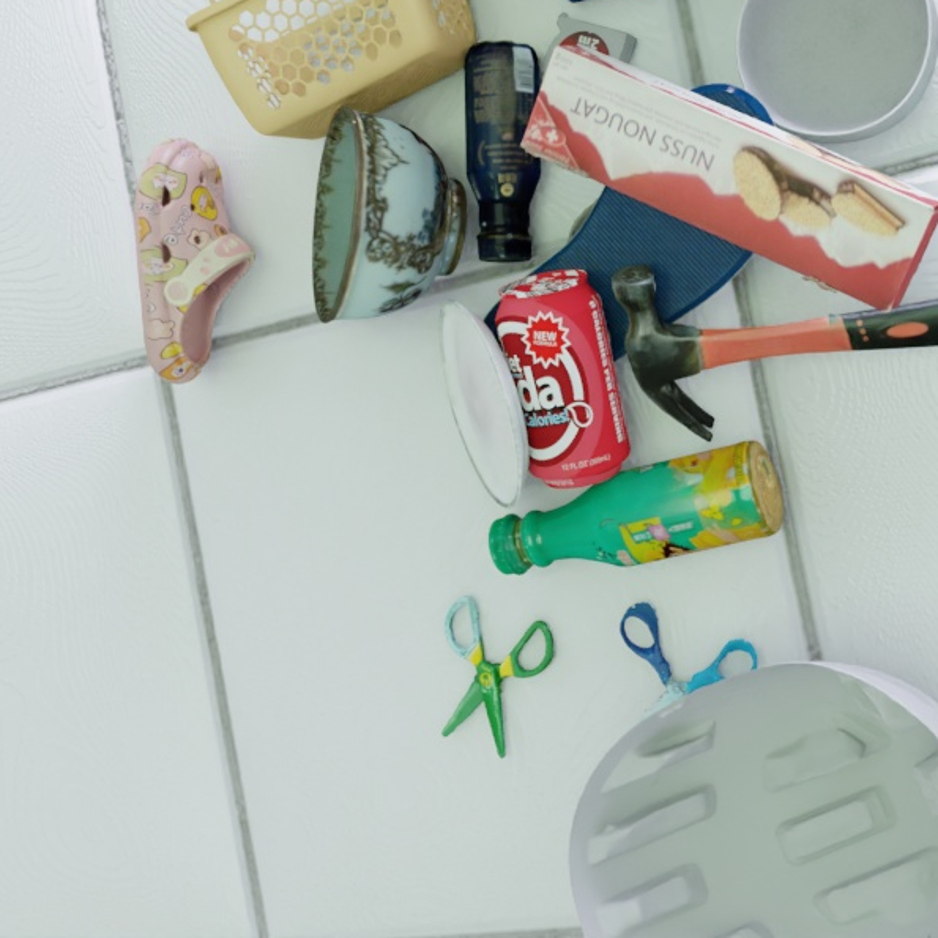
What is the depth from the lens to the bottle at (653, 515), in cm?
102.8
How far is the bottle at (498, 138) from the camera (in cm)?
106.7
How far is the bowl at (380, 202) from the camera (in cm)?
107.1
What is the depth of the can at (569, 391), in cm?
101.0
